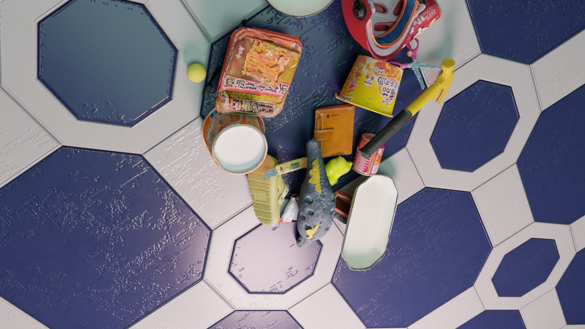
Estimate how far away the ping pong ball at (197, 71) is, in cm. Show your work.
Opposite edges: (196, 62), (196, 82)
Actual span ≈ 4.3 cm
Span in pixels = 82 - 62 = 20 px
Focal length ≈ 420 px
Distance from the camera = focal length × actual span / span in pixels = 420 × 4.3 / 20 = 90.3 cm
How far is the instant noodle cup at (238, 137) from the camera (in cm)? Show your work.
Opposite edges: (235, 114), (235, 174)
Actual span ≈ 13.5 cm
Span in pixels = 174 - 114 = 60 px
Distance from the camera = focal length × actual span / span in pixels = 420 × 13.5 / 60 = 94.5 cm
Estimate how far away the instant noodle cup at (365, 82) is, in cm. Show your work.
Opposite edges: (335, 95), (393, 115)
Actual span ≈ 14.0 cm
Span in pixels = √((393 - 335)² + (115 - 95)²) = 61 px
Distance from the camera = focal length × actual span / span in pixels = 420 × 14.0 / 61 = 96.4 cm
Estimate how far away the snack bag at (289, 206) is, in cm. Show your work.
Opposite edges: (297, 194), (283, 223)
Actual span ≈ 8.5 cm
Span in pixels = √((297 - 283)² + (223 - 194)²) = 32 px
Distance from the camera = focal length × actual span / span in pixels = 420 × 8.5 / 32 = 111.6 cm
